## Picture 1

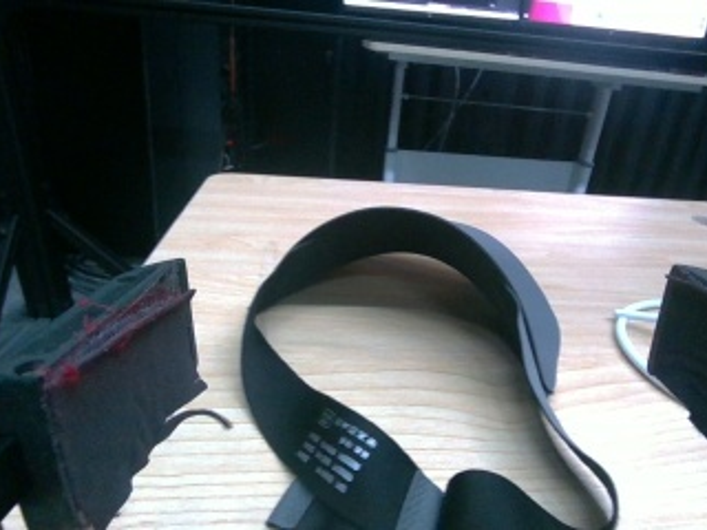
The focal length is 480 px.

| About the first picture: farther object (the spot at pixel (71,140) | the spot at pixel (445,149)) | The spot at pixel (445,149). |
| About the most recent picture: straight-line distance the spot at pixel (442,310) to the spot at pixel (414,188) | 26.5 centimetres. |
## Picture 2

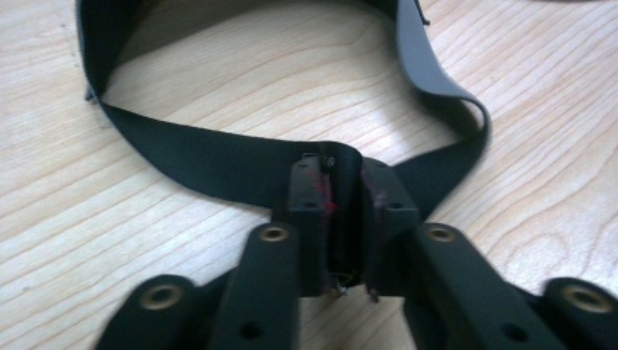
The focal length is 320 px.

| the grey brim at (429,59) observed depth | 13.8 centimetres. |
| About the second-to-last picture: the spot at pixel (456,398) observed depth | 22.0 centimetres. |
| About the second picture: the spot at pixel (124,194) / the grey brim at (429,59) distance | 13.9 centimetres. |
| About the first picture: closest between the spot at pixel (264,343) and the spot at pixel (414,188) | The spot at pixel (264,343). |
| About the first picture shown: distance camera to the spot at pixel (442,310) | 29.2 centimetres. |
